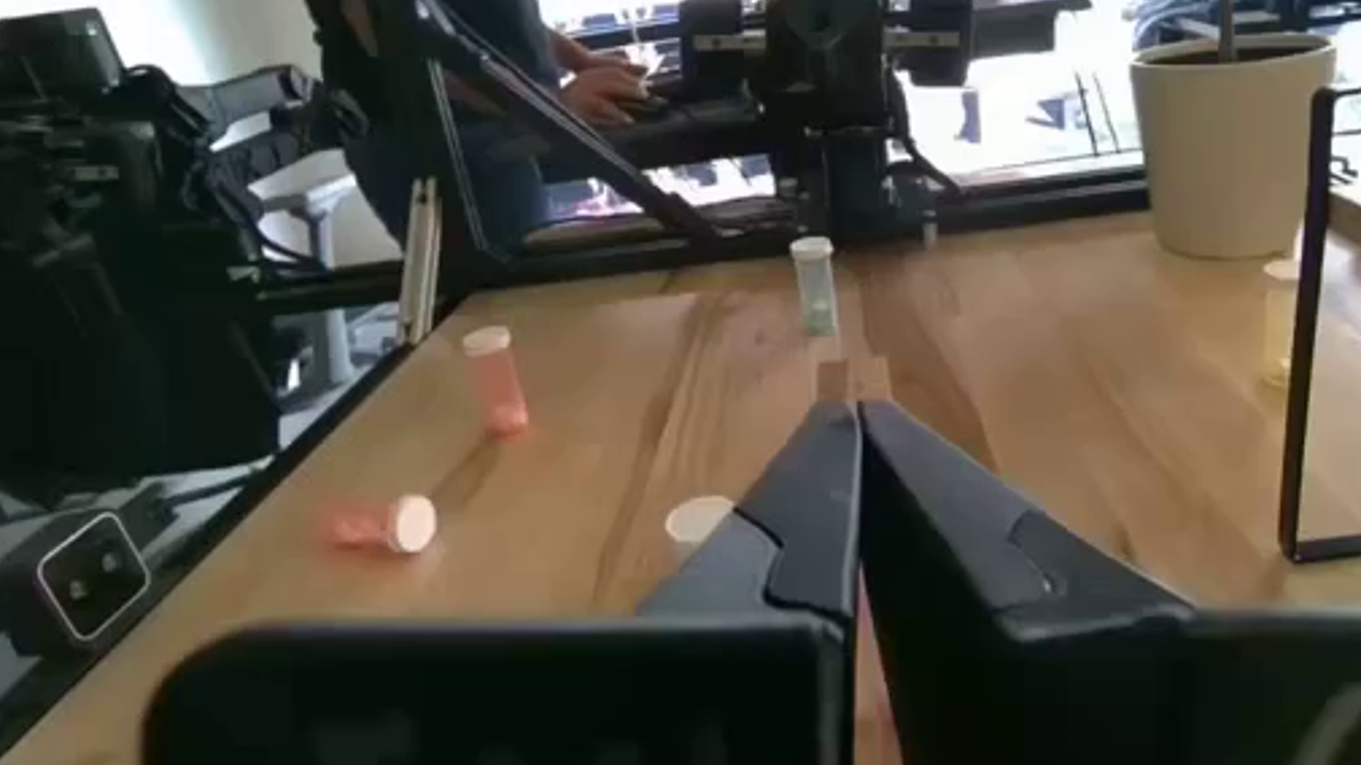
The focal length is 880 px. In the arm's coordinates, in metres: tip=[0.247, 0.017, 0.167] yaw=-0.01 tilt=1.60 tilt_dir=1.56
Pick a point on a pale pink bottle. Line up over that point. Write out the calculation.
Pale pink bottle: at (486, 346)
Going straight down, the gripper lands: below the picture
Gap right in the picture ≈ -0.202 m
Gap up in the picture ≈ 0.369 m
Picture right, in the arm's axes = (cos(yaw), sin(yaw)) = (cos(-0.01), sin(-0.01)) = (1.000, -0.010)
Picture up, in the arm's axes = (-sin(yaw), cos(yaw)) = (0.010, 1.000)
Move = gap right × picture right + gap up × picture up = -0.202 × (1.000, -0.010) + 0.369 × (0.010, 1.000) = (-0.198, 0.371) m
New position = tip + move = (0.247, 0.017) + (-0.198, 0.371) = (0.049, 0.388) m
Distance to move = √((-0.198)² + 0.371²) = 0.421 m
Lined up before moving (within 0.02 m)? 0.421 ≥ 0.02, so no
